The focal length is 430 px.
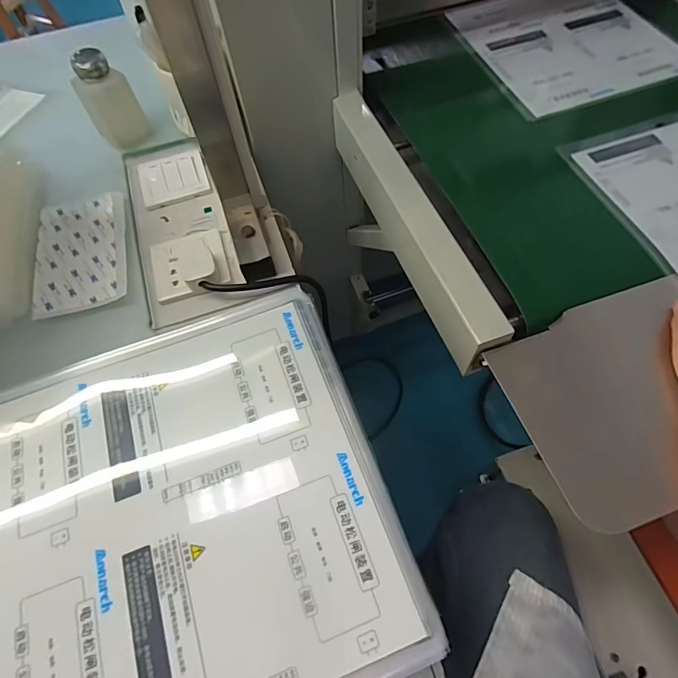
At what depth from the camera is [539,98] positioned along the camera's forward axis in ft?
1.993

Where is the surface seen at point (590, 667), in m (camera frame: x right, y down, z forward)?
(0.243, 0.317, 0.417)

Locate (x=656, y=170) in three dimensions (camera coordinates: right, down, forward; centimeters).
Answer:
(38.8, -20.5, 52.7)

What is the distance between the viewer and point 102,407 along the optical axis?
35.4cm

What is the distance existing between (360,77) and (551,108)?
265 millimetres

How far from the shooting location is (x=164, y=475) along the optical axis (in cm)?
32.5

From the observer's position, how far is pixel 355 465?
31.9cm

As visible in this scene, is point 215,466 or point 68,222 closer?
point 215,466

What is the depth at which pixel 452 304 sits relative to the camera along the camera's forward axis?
431 millimetres

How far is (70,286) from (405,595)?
47.0cm

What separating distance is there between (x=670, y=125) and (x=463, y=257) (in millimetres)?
374

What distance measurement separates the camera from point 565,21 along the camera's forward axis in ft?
2.278

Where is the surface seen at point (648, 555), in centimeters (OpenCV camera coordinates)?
(32.3, 22.6, 45.0)

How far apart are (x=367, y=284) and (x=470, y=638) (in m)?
0.681

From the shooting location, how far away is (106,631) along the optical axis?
11.14 inches

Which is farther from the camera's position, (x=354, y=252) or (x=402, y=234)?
(x=354, y=252)

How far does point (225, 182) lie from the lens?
0.503m

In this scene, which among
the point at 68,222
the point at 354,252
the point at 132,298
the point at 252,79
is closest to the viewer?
the point at 132,298

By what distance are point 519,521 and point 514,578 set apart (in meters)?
0.075

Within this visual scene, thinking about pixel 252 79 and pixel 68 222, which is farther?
pixel 252 79

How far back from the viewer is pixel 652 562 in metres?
0.447

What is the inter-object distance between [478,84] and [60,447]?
68.2 centimetres

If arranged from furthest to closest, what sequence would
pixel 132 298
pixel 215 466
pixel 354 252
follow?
pixel 354 252 → pixel 132 298 → pixel 215 466
